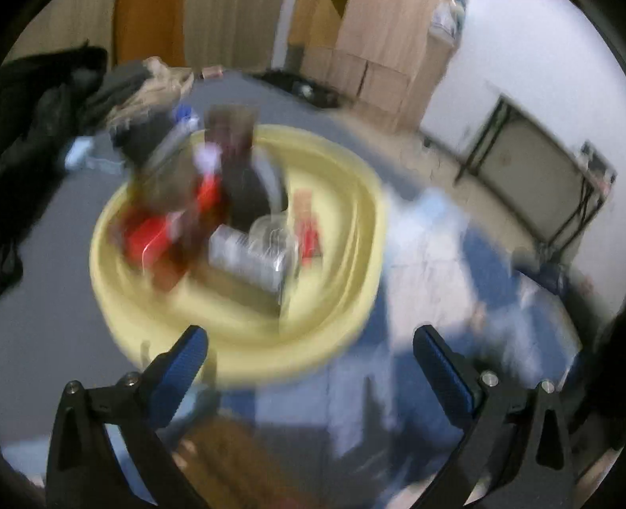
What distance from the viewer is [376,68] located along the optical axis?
131.1 centimetres

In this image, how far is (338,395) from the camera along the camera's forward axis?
15.5 cm

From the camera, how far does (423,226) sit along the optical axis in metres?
0.261

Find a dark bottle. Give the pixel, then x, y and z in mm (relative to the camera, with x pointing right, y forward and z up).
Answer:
[236, 155], at (-63, 186, 82)

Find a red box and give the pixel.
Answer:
(147, 239)

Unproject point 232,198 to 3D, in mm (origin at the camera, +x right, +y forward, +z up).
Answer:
(-64, 184, 44)

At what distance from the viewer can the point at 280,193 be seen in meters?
0.208

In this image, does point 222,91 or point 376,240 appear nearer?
point 376,240

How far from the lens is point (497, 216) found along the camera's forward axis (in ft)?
4.263

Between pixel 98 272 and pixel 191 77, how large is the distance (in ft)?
1.675

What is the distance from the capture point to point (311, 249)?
0.219m

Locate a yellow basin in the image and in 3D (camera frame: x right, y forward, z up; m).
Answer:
[363, 235], at (0.045, 0.214, 0.017)

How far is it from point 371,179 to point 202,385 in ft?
0.797

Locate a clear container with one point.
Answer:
(256, 246)

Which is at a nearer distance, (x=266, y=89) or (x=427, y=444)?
(x=427, y=444)

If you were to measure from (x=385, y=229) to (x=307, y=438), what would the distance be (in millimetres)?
181

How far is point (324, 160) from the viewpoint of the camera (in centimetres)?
26.1

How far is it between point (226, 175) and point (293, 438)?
202 mm

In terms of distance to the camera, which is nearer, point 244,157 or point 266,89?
point 244,157

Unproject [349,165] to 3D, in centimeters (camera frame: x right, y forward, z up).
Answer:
(4.0, 25.6, 9.7)

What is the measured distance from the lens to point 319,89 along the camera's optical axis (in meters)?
1.547
